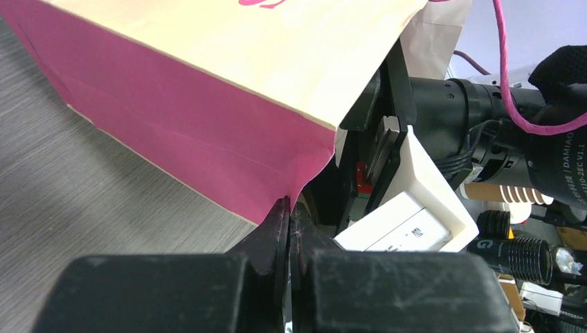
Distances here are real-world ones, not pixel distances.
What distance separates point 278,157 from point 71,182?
0.786 ft

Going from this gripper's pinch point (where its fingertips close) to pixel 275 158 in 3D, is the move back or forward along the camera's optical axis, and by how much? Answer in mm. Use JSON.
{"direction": "back", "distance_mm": 20}

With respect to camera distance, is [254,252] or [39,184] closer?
[254,252]

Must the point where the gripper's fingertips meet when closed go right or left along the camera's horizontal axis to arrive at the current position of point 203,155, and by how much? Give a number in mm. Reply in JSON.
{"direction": "left", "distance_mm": 46}

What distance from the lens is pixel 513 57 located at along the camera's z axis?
652mm

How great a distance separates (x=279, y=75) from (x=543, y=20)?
738 mm

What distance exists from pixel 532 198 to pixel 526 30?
1.137 ft

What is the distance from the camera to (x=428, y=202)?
108mm

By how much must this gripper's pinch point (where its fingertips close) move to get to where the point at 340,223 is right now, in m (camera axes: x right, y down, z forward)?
(0.031, 0.015, 0.030)

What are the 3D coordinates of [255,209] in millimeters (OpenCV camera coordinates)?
(-22, 24, 171)

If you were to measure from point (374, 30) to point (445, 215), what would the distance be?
0.076 meters

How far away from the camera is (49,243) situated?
0.834ft

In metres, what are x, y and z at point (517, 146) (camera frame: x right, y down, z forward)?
(0.113, -0.011, 0.150)

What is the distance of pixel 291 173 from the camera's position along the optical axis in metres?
0.131

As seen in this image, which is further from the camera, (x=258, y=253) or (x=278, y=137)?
(x=278, y=137)

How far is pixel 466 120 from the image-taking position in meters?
0.153

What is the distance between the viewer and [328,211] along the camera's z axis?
7.41 inches

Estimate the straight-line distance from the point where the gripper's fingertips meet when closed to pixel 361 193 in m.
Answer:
0.038

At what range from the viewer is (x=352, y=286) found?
0.104ft

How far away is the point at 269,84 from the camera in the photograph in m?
0.107

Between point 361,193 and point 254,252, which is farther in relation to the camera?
point 361,193

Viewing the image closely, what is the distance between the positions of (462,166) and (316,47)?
107mm

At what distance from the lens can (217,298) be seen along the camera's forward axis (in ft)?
0.102

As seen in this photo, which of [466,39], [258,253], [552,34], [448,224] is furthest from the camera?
[466,39]

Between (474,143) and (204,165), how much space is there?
0.146 m

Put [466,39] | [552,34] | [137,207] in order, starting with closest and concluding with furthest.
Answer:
[137,207] → [552,34] → [466,39]

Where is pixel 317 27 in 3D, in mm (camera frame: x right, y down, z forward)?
(10, -56, 119)
